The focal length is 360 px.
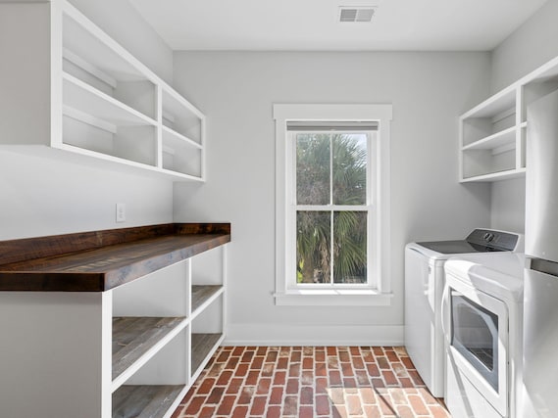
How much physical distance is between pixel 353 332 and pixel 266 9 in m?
2.54

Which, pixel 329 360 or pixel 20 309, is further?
pixel 329 360

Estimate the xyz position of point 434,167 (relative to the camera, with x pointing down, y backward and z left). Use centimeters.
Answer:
(-34, -297, -129)

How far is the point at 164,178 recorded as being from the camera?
109 inches

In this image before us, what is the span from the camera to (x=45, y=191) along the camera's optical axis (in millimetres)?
1631

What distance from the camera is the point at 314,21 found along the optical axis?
252 centimetres

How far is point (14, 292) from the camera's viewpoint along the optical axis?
124 cm

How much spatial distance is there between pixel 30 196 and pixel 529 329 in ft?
6.48

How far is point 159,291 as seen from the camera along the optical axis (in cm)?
211

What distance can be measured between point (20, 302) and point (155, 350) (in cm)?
66

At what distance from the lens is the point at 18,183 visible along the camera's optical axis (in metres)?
1.49

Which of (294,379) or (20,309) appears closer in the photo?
(20,309)

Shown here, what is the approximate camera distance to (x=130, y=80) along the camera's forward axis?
2.04 metres

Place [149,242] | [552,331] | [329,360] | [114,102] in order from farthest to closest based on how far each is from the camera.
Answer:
[329,360] > [149,242] > [114,102] > [552,331]

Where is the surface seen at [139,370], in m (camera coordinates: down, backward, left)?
(0.95, -2.12, 0.81)

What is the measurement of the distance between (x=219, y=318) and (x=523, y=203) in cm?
242

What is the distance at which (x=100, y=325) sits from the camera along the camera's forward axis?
1.22m

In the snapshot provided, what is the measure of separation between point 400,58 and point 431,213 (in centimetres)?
132

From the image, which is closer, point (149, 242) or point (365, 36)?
point (149, 242)

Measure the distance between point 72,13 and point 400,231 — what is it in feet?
8.48

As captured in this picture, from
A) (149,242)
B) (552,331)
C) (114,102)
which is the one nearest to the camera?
(552,331)

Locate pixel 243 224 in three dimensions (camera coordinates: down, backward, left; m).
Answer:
(0.13, -3.05, 0.30)

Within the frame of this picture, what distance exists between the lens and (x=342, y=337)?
3.01m
